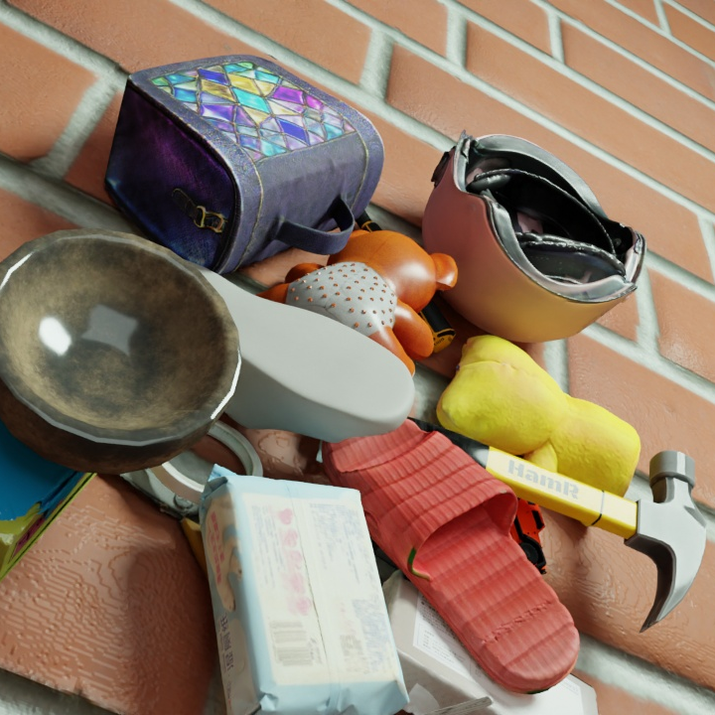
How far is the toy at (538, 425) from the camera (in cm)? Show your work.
Edges: (454, 374), (638, 459)
Physical size: about 18.9 cm
Size in the image = sqrt((638 - 454)^2 + (459 - 374)^2) = 203 px
Focal length: about 910 px
Depth = focal length * physical size / size in the image = 910 * 18.9 / 203 = 84.7 cm
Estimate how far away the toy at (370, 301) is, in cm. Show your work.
Edges: (286, 273), (435, 349)
Physical size: about 15.1 cm
Size in the image = sqrt((435 - 286)^2 + (349 - 273)^2) = 167 px
Depth = focal length * physical size / size in the image = 910 * 15.1 / 167 = 82.3 cm
